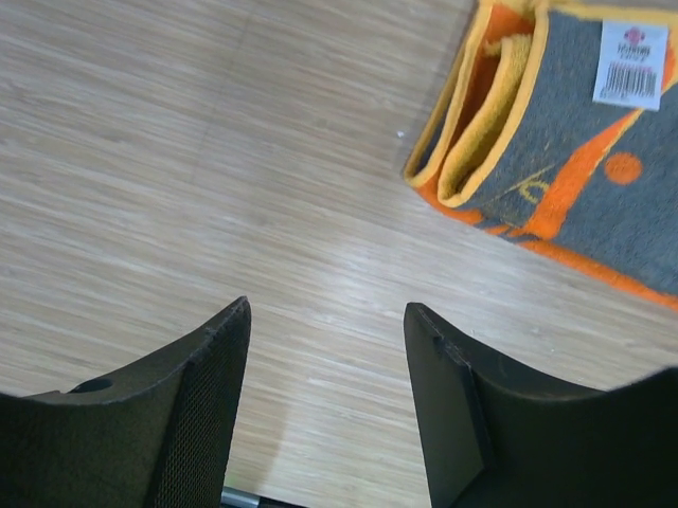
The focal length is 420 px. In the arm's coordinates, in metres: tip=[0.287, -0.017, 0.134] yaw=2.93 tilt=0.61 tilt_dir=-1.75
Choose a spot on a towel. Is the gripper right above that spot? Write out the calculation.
Towel: at (566, 175)
Spot straight below the gripper: (336, 235)
Gap right in the image ≈ 0.135 m
Gap up in the image ≈ 0.039 m
Image right, in the arm's axes = (cos(yaw), sin(yaw)) = (cos(2.93), sin(2.93)) = (-0.978, 0.210)
Image up, in the arm's axes = (-sin(yaw), cos(yaw)) = (-0.210, -0.978)
Move = gap right · image right + gap up · image up = 0.135 · (-0.978, 0.210) + 0.039 · (-0.210, -0.978) = (-0.140, -0.010) m
New position = tip + move = (0.287, -0.017) + (-0.140, -0.010) = (0.147, -0.027) m
Distance to move = √((-0.140)² + (-0.010)²) = 0.140 m
Lined up (within 0.02 m)? 0.140 ≥ 0.02, so no
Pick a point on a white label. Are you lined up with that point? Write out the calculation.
White label: at (629, 76)
Spot straight below the gripper: (336, 235)
Gap right in the image ≈ 0.145 m
Gap up in the image ≈ 0.090 m
Image right, in the arm's axes = (cos(yaw), sin(yaw)) = (cos(2.93), sin(2.93)) = (-0.978, 0.210)
Image up, in the arm's axes = (-sin(yaw), cos(yaw)) = (-0.210, -0.978)
Move = gap right · image right + gap up · image up = 0.145 · (-0.978, 0.210) + 0.090 · (-0.210, -0.978) = (-0.161, -0.058) m
New position = tip + move = (0.287, -0.017) + (-0.161, -0.058) = (0.126, -0.075) m
Distance to move = √((-0.161)² + (-0.058)²) = 0.171 m
Lined up (within 0.02 m)? 0.171 ≥ 0.02, so no
